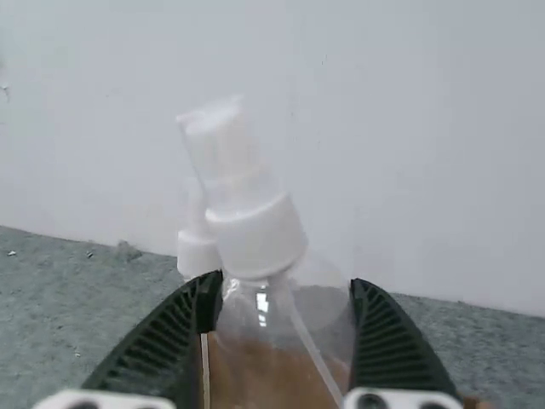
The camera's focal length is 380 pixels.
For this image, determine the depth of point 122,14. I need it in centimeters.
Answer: 33.1
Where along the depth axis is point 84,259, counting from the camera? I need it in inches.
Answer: 17.1
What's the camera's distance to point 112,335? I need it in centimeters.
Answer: 30.8
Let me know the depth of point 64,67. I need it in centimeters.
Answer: 38.0
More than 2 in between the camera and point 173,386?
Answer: Yes.
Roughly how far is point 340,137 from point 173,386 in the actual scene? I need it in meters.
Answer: 0.239
